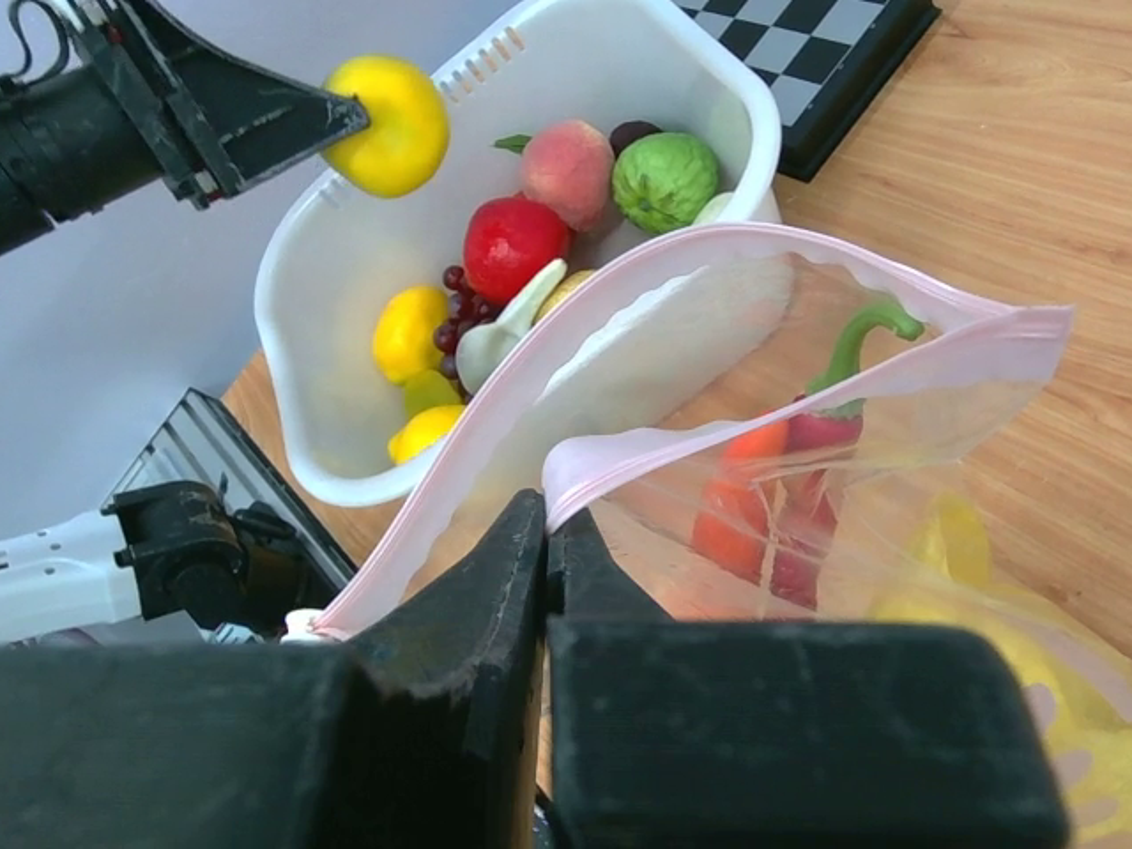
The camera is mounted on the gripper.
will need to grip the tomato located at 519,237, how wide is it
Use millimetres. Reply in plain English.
Edge to edge, the tomato located at 519,237 spans 76mm.
